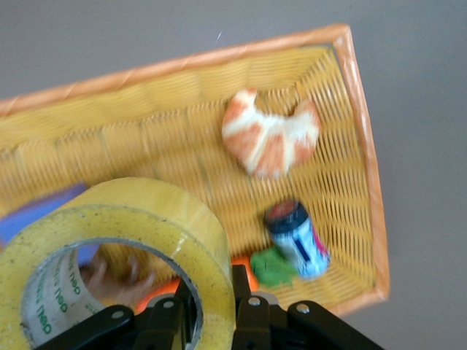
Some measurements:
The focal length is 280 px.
Q1. To bring the tape to the croissant, is the motion to the right or to the left in the image?
A1. Right.

Q2. Compared with the tape, is the yellow basket @ <148, 120> farther from the camera or closer to it?
A2. Farther.

Q3. Does moving the croissant to where the tape is mean moving it farther from the camera or closer to the camera?
A3. Closer.

Q4. Tell me the move, in the camera's own directions (left/right, up/down, forward/back), that brings the tape @ <148, 214> to where the small can @ <287, 220> is. A rough figure will do.
A4. Right 9 cm / down 3 cm / forward 17 cm.

